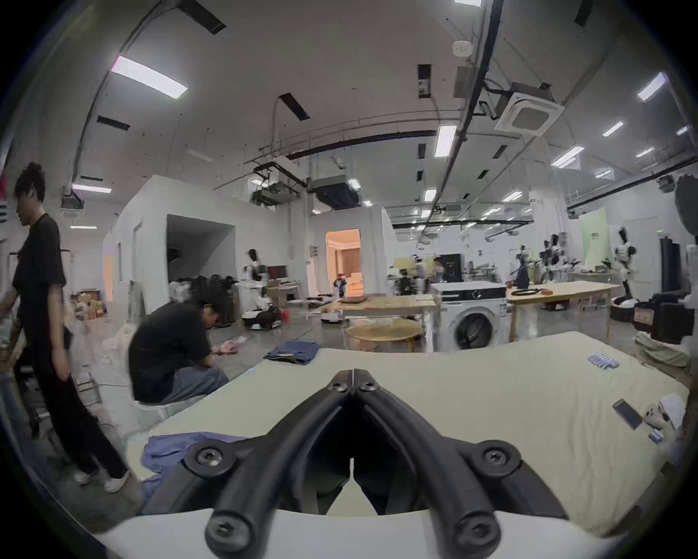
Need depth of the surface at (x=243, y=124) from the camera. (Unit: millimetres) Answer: roughly 4205 millimetres
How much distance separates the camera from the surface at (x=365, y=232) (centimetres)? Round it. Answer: roughly 658 centimetres
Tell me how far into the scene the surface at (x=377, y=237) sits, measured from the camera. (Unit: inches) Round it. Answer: roughly 257 inches
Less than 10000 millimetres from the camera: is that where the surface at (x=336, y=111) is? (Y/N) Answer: Y
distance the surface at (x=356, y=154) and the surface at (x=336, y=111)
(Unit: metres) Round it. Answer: roughly 2.47 metres
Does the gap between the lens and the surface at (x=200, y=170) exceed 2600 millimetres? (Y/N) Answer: Y
